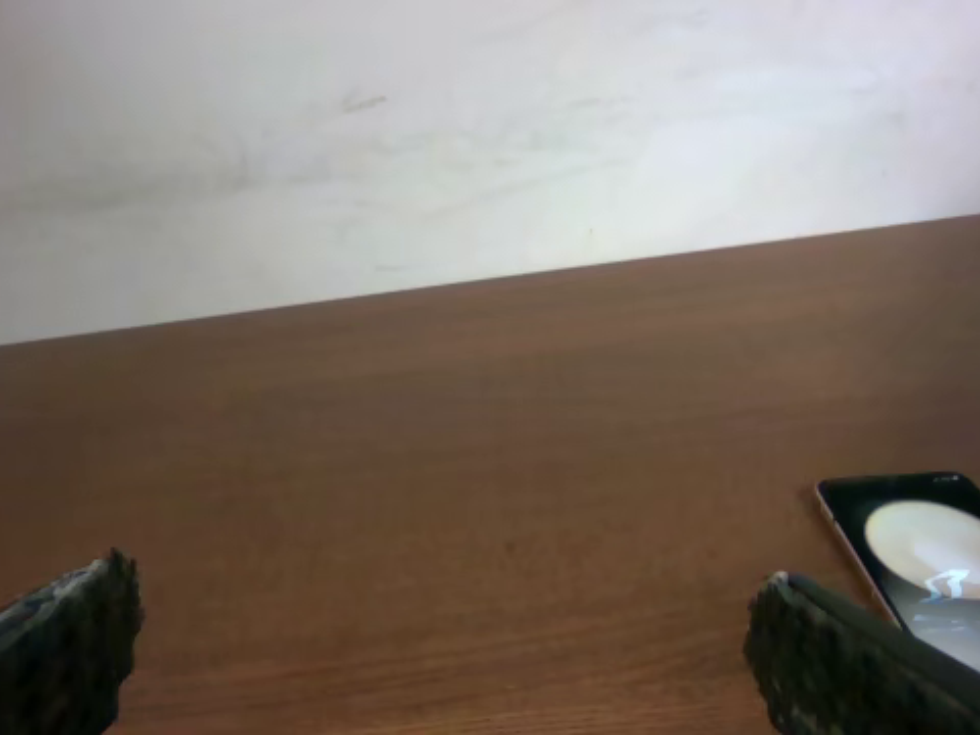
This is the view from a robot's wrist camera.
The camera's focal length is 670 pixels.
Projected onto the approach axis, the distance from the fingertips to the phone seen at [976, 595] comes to 131 mm.
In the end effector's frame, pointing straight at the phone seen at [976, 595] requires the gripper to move down.
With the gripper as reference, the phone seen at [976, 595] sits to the right.
